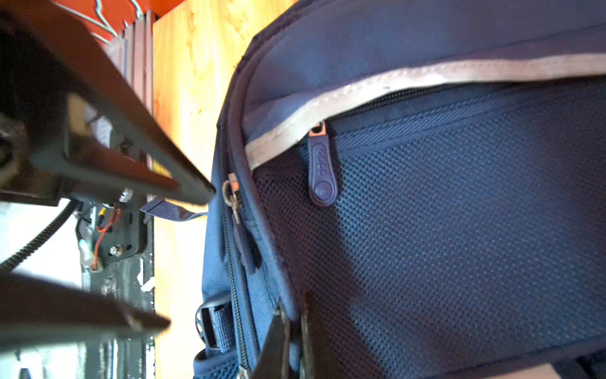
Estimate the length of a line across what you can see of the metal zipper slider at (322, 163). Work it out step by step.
Physical size ≈ 1.0 cm
Endpoints: (309, 166), (331, 162)
Size in pixels = √((331 − 309)² + (166 − 162)²) = 22 px
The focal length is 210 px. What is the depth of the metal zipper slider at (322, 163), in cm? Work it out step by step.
Distance = focal length × physical size / size in pixels = 210 × 1.0 / 22 = 9.5 cm
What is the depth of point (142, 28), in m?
0.398
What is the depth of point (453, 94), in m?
0.096
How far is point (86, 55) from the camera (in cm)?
7.5
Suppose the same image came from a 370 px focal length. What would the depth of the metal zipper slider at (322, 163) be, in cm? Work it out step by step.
Distance = focal length × physical size / size in pixels = 370 × 1.0 / 22 = 16.8 cm
